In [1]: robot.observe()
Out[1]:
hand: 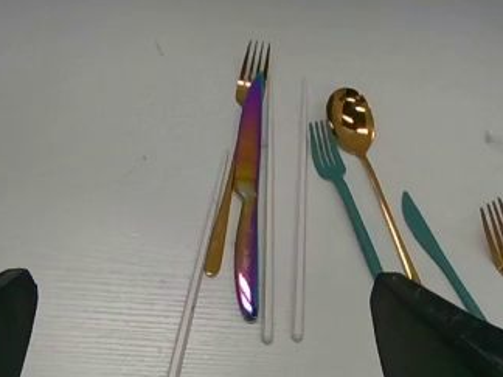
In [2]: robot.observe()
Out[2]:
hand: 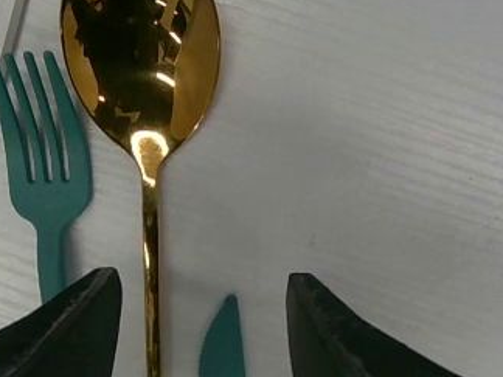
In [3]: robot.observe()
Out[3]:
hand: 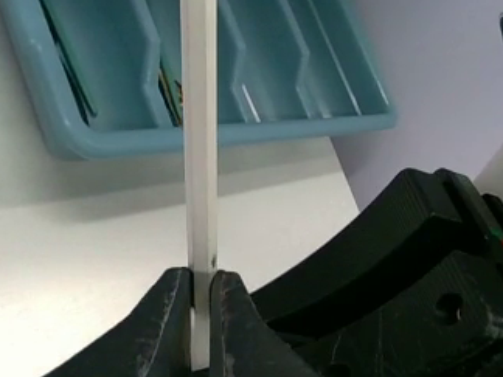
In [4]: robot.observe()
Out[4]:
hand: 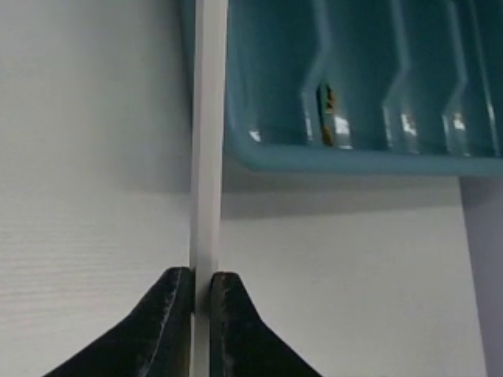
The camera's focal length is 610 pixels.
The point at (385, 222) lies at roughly 649 mm from the camera.
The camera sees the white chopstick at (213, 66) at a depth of 126 mm.
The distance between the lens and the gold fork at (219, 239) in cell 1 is 437 mm.
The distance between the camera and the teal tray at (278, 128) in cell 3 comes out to 574 mm.
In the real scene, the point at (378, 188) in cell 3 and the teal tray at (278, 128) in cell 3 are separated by 323 mm, point to point.
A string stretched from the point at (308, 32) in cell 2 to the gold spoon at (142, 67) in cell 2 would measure 44 mm.
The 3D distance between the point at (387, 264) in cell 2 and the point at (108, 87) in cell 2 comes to 91 mm.
